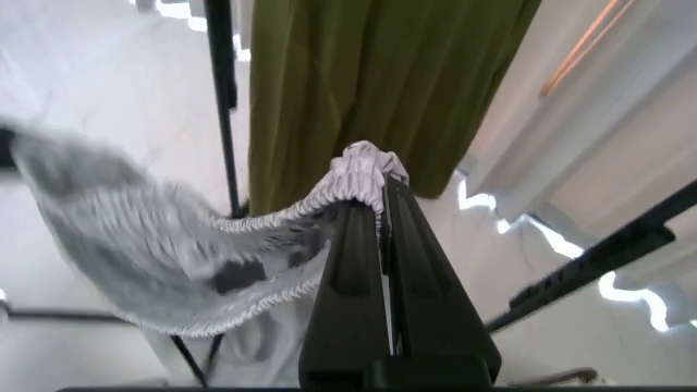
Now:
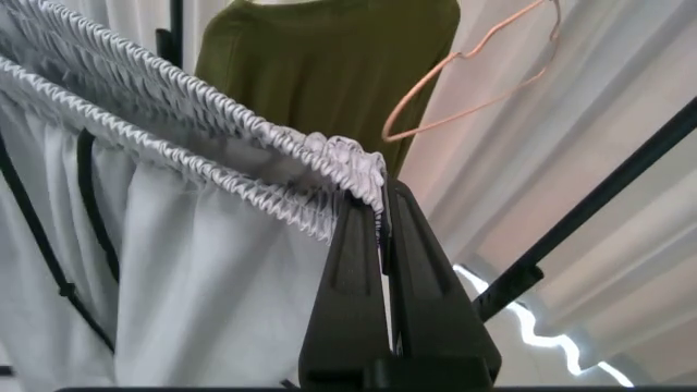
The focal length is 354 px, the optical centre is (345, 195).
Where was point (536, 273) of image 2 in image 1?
[665, 235]
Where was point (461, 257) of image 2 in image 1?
[532, 206]
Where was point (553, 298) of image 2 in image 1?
hidden
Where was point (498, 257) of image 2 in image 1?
[576, 208]
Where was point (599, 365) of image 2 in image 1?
[691, 323]
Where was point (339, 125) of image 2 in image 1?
[412, 64]
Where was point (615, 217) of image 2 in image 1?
out of view
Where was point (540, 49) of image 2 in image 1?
out of view
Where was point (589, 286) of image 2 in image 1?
[689, 238]
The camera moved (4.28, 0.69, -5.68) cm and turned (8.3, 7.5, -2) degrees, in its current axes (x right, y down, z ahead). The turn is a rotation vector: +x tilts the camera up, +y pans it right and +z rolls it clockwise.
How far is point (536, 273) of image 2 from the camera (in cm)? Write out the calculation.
In image 1: (665, 235)
Lens distortion: small
Corrected for the turn = (665, 235) rotated by (-8.3, -7.5, 2) degrees = (594, 291)
Disparity in x = 594 − 536 = 58 px
Pixels from centre = 594 − 345 = 249 px
Depth = (focal length × move right − pixels from centre × move ahead) / disparity = (354 × 4.28 − 249 × (-5.68)) / 58 = (1515.12 − (-1414.32)) / 58 = 2929.44 / 58 = 50.5 cm
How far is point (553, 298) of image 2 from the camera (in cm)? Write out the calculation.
In image 1: hidden, so can't triangulate
Depth by eye ≈ 129.5 cm
